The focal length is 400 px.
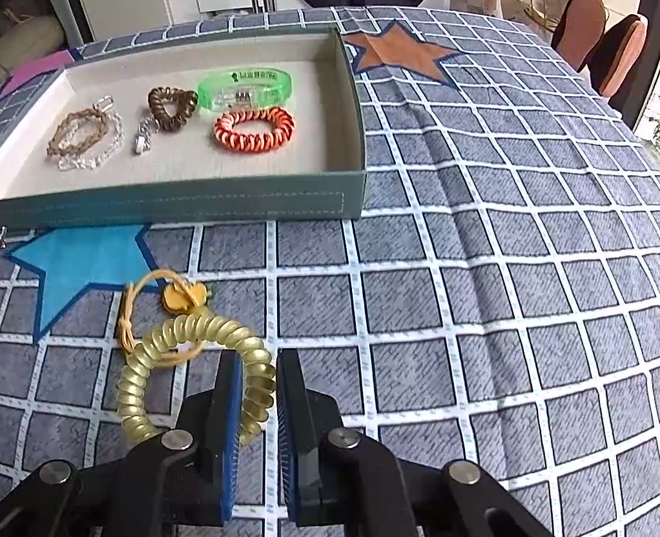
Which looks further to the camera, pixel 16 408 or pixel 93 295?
pixel 93 295

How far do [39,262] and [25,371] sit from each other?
7.8 cm

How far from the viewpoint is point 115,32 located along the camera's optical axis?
881mm

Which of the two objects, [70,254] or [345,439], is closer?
[345,439]

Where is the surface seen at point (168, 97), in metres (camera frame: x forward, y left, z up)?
(0.289, 0.129, 0.144)

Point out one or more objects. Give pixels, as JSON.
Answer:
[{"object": "gold spiral hair tie", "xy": [150, 364]}]

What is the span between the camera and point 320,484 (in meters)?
0.067

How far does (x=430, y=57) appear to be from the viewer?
0.360m

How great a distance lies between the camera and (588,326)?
19.2 cm

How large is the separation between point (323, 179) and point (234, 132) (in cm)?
11.1

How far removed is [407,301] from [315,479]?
139mm

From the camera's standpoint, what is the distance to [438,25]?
414mm

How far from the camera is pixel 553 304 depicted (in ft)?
0.654

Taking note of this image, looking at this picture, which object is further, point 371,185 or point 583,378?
point 371,185

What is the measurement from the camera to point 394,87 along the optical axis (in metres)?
0.315

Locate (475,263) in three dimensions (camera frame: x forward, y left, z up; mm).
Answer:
(212, -82, 2)

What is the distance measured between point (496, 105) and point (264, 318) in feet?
0.897

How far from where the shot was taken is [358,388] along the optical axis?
173 millimetres
